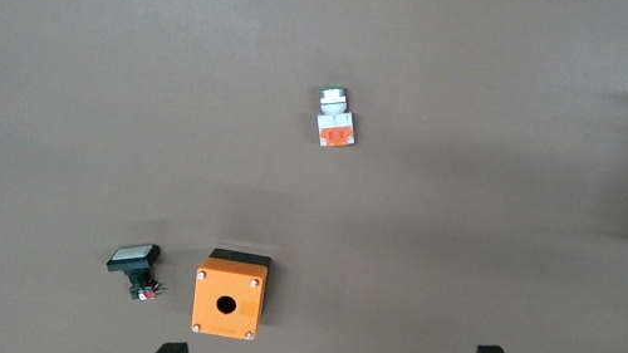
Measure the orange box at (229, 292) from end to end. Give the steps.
True size ≈ 9.7 cm
Edges: (222, 336), (236, 252)
Size in pixels = √((236 − 222)² + (336 − 252)²) = 85 px
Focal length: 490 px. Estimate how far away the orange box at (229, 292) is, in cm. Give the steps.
Distance from the camera = focal length × true size / size in pixels = 490 × 9.7 / 85 = 55.9 cm
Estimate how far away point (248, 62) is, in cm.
53.8
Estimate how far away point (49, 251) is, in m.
0.582
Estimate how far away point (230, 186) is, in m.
0.570
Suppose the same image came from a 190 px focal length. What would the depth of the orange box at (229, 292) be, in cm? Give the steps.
Distance from the camera = focal length × true size / size in pixels = 190 × 9.7 / 85 = 21.7 cm
